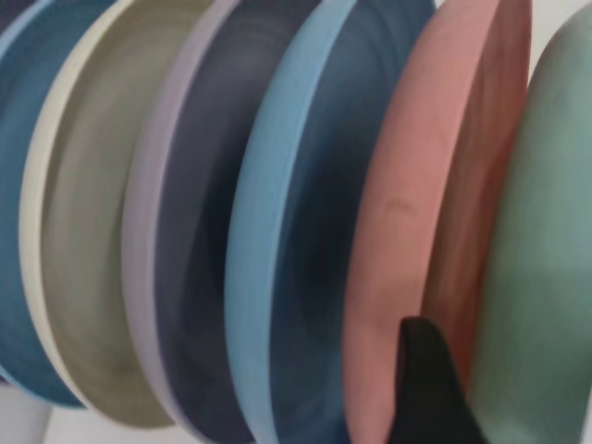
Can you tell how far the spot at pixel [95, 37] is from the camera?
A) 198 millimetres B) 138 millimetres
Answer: A
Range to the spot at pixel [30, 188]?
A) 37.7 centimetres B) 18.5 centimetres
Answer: B
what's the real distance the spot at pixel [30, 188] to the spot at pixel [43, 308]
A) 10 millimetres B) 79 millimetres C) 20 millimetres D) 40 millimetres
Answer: D
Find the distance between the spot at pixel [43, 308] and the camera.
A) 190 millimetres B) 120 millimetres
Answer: A
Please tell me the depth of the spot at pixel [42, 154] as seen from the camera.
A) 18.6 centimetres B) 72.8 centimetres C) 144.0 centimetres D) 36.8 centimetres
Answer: A
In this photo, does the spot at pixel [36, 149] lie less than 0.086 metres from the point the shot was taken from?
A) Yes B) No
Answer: B
